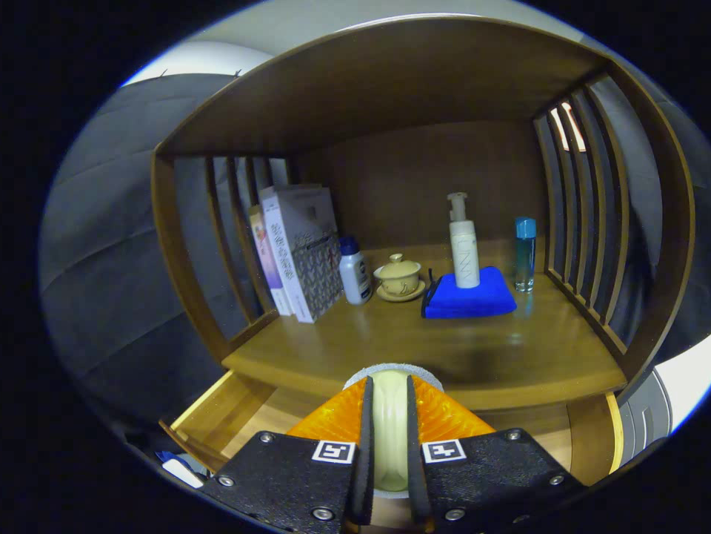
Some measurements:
**Question:** The surface at <534, 193> or the surface at <466, 351>: which one is nearer the camera?
**Answer:** the surface at <466, 351>

**Question:** Depth reading at the surface at <442, 251> (centimeters)? Round it. Spell it out.
**Answer:** forty-eight centimetres

**Question:** 93 centimetres: is the surface at <315, 242> farther than that from the camera?
**Answer:** no

**Question:** how far is it the surface at <466, 351> to the surface at <534, 193>
I need it in centimeters. Round it. Spell it out.
**Answer:** thirty-eight centimetres

**Question:** How far would I have to move to get from the surface at <315, 242> to the surface at <260, 374> in a straight line (centimeters)? Round it. Spell it out.
**Answer:** twenty-seven centimetres

**Question:** Of the surface at <303, 352> and the surface at <315, 185>, which lies nearer to the camera?
**Answer:** the surface at <303, 352>

**Question:** How far does the surface at <315, 185> sit from the surface at <303, 352> (centimeters)? Round it. Spell it out.
**Answer:** thirty-six centimetres

